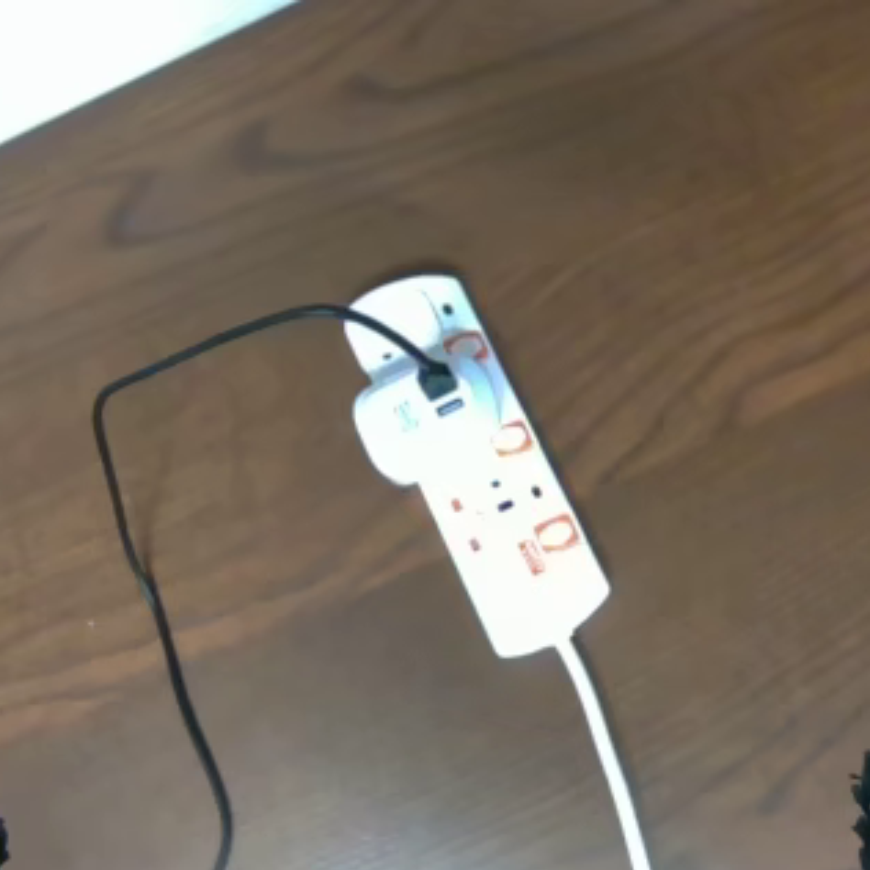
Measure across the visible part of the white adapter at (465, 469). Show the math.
Physical span: about 21.1 cm
Opposite edges: (375, 289), (554, 646)
Span in the image = sqrt((554 - 375)^2 + (646 - 289)^2) = 399 px
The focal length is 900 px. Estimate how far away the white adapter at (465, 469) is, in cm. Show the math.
Distance = focal length * physical span / span in the image = 900 * 21.1 / 399 = 47.6 cm
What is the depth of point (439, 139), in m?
0.521
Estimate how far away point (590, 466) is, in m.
0.483
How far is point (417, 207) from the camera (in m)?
0.516
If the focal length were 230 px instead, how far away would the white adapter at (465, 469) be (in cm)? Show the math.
Distance = focal length * physical span / span in the image = 230 * 21.1 / 399 = 12.2 cm
